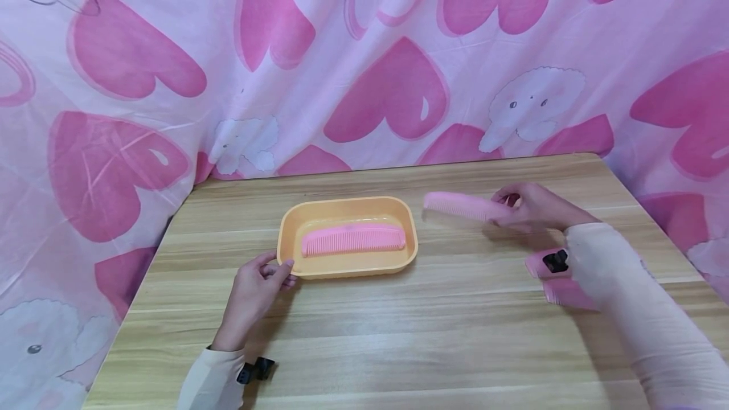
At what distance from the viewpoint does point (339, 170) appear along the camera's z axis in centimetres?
64.2

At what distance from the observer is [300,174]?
0.645 m

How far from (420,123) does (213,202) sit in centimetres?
50.0

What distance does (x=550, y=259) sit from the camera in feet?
1.390

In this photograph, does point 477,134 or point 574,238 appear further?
point 477,134

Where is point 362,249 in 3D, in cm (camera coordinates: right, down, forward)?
(-0.1, 9.6, 50.3)

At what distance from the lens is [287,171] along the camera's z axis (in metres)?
0.634

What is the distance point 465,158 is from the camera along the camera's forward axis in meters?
0.629

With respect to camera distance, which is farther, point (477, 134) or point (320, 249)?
point (477, 134)

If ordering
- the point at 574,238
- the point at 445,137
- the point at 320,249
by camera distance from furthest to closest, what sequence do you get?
the point at 445,137 > the point at 320,249 > the point at 574,238

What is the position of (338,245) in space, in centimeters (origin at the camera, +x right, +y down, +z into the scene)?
(-4.8, 8.7, 50.3)

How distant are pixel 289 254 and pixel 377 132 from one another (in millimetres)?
332

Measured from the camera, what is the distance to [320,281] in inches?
19.07

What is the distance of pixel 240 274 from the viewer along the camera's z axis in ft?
1.260

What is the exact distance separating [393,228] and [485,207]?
0.180 m

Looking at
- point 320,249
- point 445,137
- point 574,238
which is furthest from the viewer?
point 445,137

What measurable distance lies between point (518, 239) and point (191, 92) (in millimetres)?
654

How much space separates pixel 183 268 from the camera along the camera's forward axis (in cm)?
50.8

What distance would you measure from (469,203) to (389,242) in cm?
17.5

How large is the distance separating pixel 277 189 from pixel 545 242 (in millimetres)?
575

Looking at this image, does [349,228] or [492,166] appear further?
[492,166]

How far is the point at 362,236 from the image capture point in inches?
19.91

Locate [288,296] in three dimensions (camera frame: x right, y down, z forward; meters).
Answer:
(-0.133, 0.183, 0.474)
